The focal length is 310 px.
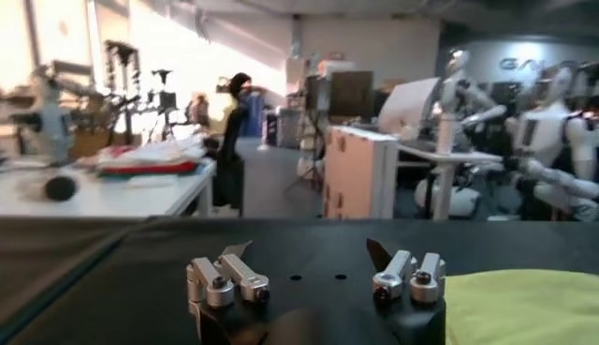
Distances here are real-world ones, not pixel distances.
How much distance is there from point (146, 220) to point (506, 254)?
65.7 centimetres

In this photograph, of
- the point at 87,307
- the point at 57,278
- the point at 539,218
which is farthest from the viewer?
the point at 539,218

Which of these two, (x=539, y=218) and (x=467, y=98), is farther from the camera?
(x=467, y=98)

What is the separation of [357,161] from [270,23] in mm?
6510

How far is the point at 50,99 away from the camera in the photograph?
7.256ft

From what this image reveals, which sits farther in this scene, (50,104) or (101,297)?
(50,104)

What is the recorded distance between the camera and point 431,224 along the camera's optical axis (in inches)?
25.02

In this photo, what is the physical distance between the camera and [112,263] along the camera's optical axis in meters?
0.44

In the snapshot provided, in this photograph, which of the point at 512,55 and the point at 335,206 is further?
the point at 512,55

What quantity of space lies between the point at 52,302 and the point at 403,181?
3.95 meters

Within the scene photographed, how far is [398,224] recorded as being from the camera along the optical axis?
2.056ft

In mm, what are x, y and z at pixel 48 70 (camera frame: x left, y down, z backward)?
(1857, -757, -2247)

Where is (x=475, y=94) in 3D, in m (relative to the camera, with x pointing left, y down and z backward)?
(-1.504, -0.677, -2.609)

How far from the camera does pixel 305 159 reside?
165.81 inches

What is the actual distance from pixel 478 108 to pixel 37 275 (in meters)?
3.13

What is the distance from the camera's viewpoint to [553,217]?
1904 millimetres

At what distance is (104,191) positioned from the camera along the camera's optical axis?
76.0cm

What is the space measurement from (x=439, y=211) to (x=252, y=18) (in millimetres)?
6660

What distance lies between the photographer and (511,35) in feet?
21.80

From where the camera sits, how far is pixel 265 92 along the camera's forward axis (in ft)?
23.98

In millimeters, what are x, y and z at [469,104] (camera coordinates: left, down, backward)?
(-1540, -627, -2776)

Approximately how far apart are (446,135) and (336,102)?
1.01 m

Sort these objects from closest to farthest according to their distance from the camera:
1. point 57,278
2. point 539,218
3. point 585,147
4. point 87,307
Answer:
point 87,307, point 57,278, point 585,147, point 539,218
